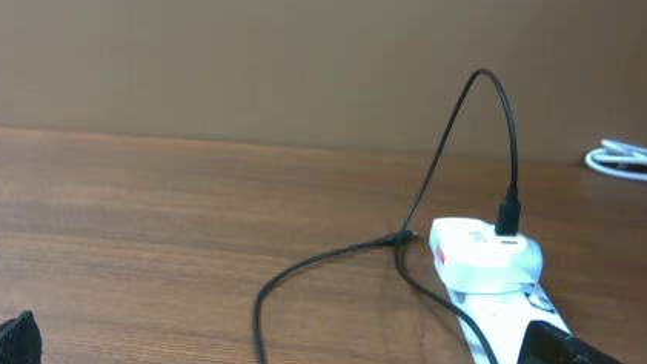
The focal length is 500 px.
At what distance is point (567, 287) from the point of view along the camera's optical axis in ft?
1.368

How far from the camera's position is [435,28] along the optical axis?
563mm

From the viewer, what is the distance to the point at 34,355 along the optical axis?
0.091 meters

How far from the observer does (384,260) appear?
0.431 meters

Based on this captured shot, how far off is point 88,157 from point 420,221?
0.384 meters

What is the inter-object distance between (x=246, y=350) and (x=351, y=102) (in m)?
0.355

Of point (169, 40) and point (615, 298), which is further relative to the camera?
point (169, 40)

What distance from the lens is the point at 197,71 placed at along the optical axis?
59.2 centimetres

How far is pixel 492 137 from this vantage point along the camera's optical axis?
0.622 meters

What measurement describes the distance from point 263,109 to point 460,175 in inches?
9.66

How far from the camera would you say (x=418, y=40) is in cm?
57.0

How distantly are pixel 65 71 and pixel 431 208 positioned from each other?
470 millimetres

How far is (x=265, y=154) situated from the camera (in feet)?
1.987

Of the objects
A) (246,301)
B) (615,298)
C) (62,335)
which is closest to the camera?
(62,335)

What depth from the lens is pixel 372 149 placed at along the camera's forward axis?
0.633 m

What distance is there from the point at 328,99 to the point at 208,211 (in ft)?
0.700

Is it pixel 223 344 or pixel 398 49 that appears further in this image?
pixel 398 49

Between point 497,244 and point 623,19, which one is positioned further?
point 623,19

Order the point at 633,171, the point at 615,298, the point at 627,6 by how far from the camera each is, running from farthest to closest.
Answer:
1. the point at 633,171
2. the point at 627,6
3. the point at 615,298

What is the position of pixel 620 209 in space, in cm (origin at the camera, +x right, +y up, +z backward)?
(30.1, -2.7, -53.5)

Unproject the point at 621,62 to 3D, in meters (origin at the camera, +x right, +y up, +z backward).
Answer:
(0.329, 0.134, -0.575)

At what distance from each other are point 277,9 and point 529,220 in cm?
34.6

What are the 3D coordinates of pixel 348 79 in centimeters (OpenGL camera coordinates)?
(2.8, 12.2, -59.2)
